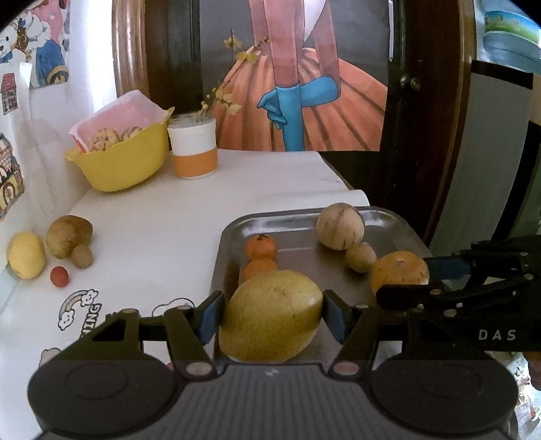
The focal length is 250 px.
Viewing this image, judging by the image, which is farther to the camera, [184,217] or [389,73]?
[389,73]

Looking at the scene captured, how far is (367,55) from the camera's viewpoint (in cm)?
60.3

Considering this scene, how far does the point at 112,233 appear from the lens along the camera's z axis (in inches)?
11.07

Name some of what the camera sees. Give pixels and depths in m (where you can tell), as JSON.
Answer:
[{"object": "small brown fruit", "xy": [81, 257], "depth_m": 0.219}, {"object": "red berry", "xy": [60, 276], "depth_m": 0.195}, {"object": "metal tray", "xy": [304, 216], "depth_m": 0.281}, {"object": "lemon", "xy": [25, 254]}, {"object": "pale striped melon", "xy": [340, 226], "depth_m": 0.224}, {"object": "dark door", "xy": [432, 135], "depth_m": 0.661}]

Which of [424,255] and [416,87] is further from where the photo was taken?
[416,87]

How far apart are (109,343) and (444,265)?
0.21 meters

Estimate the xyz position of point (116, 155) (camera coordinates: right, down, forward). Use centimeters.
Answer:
(-23.1, -11.7, 31.0)

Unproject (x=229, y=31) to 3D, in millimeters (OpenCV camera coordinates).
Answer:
(-119, -561, 523)

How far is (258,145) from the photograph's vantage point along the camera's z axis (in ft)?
2.45

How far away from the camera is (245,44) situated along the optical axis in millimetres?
555

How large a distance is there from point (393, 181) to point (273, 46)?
0.66 metres

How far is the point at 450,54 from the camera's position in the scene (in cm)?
45.8

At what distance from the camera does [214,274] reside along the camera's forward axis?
0.21 m

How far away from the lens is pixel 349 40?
571 millimetres

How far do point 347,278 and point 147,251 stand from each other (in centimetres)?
20.8

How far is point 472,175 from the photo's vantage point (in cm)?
53.9

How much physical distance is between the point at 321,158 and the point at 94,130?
42.2 cm

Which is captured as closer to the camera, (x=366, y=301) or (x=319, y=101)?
(x=366, y=301)
